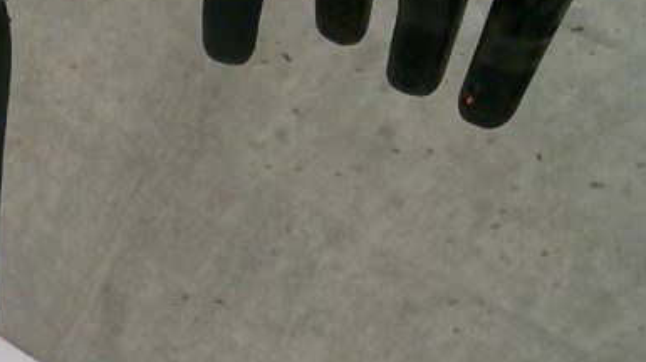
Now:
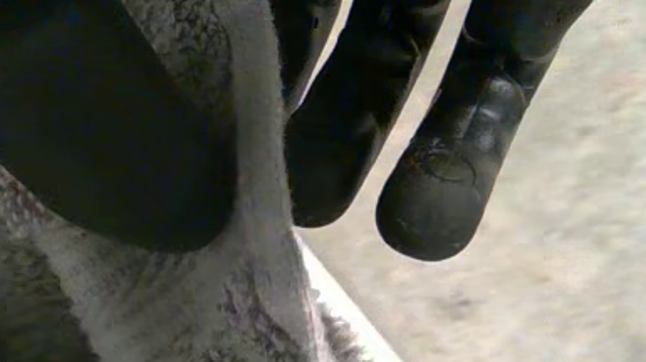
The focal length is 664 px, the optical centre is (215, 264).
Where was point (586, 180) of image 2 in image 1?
[289, 288]
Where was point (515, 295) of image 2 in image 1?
out of view
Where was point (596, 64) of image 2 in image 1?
[263, 202]
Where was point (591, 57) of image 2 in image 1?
[258, 198]
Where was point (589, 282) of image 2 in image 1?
out of view
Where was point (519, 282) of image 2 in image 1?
out of view
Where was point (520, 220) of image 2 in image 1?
[257, 333]
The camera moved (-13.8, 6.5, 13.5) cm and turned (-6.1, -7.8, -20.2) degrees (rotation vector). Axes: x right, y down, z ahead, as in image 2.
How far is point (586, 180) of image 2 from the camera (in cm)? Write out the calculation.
In image 1: (289, 288)
Lens distortion: small
Without the rotation = (289, 288) rotated by (6.1, 7.8, 20.2) degrees = (380, 259)
Disparity in x = 380 - 586 = -206 px
Pixels from centre = 380 - 215 = 165 px
Depth = (focal length * move right - pixels from centre * move ahead) / disparity = (664 * (-13.8) - 165 * 13.5) / (-206) = (-9163.2 - 2227.5) / (-206) = -11390.7 / (-206) = 55.3 cm
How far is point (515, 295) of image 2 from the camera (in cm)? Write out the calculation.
In image 1: out of view, so can't triangulate
Depth by eye: about 56.8 cm
